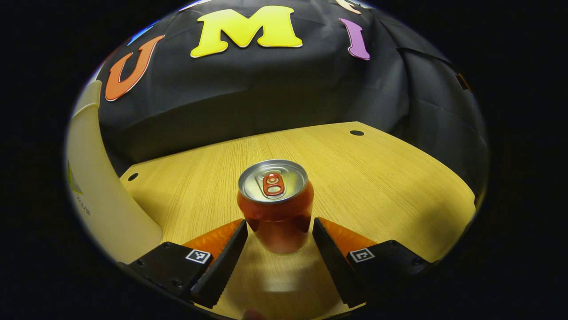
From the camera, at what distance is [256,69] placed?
0.334 m

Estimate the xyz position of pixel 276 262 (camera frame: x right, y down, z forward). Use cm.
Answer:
(-0.7, 13.1, 13.0)

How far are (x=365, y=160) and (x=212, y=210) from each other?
1.105 ft

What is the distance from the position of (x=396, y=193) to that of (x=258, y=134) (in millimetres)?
446

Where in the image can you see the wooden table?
(377, 178)

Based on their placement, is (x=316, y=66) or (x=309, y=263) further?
(x=316, y=66)

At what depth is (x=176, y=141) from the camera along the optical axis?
0.383 m

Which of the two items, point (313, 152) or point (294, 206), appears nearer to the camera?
point (294, 206)

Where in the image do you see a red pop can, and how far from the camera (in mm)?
(275, 209), 92 mm

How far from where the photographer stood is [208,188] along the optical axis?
261mm

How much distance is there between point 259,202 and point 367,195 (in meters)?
0.196

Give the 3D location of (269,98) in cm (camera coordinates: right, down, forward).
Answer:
(-4.4, -23.5, 40.8)

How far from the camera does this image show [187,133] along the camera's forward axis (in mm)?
384

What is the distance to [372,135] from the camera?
1.371 feet

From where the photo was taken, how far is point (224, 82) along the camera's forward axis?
1.080 ft

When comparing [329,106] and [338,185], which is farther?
[329,106]

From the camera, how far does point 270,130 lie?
0.485 m

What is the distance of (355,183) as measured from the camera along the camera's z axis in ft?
0.761

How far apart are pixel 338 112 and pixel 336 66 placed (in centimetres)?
21.7
